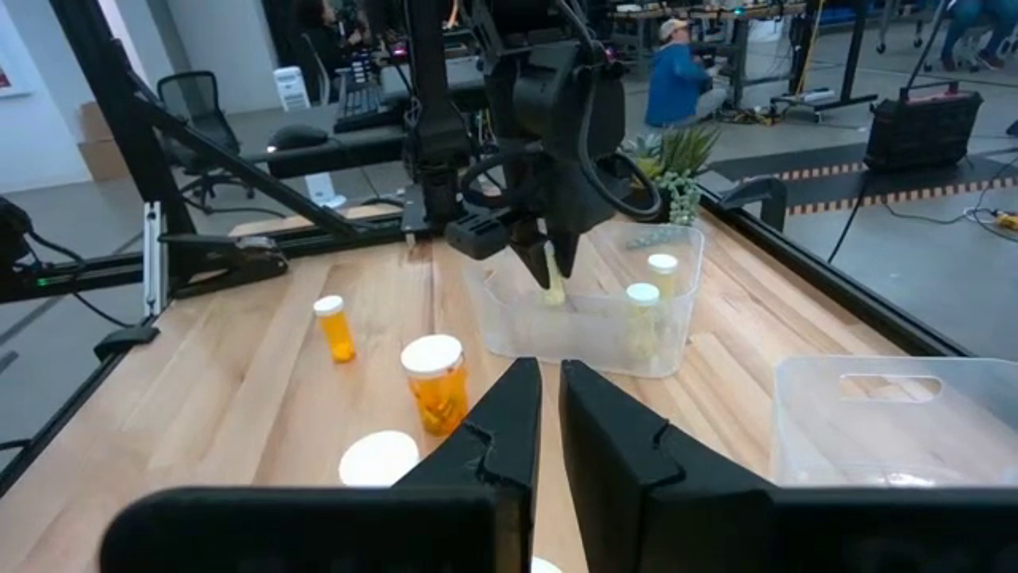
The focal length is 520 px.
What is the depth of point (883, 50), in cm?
471.8
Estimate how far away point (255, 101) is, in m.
5.103
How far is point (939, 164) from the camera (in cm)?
303.8
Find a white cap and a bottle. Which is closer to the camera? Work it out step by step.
White cap: pixel (433, 352), depth: about 37.1 cm
Bottle: pixel (330, 312), depth: about 46.6 cm
Comparison: 37.1 < 46.6
Answer: white cap
